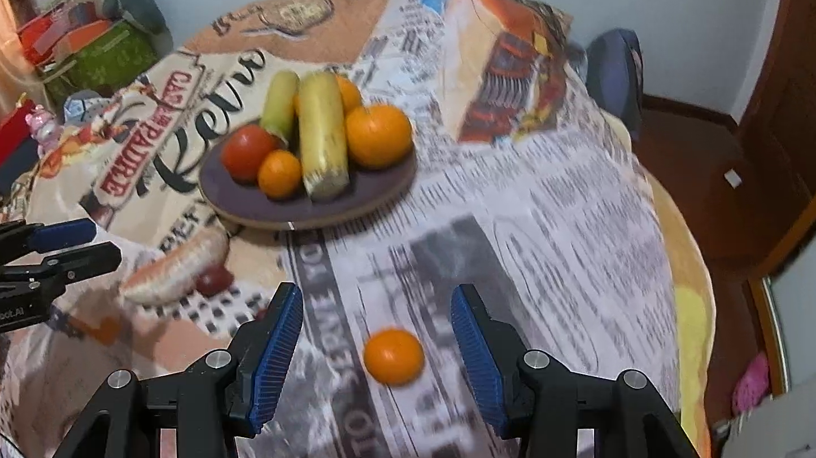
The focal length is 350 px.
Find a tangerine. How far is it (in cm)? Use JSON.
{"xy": [379, 130], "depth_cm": 28.0}
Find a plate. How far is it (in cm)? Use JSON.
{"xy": [238, 204], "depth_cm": 26.3}
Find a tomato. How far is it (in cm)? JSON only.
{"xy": [251, 143], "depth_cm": 27.0}
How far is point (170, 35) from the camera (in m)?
1.308
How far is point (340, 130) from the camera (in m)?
0.268
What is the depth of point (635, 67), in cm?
95.6
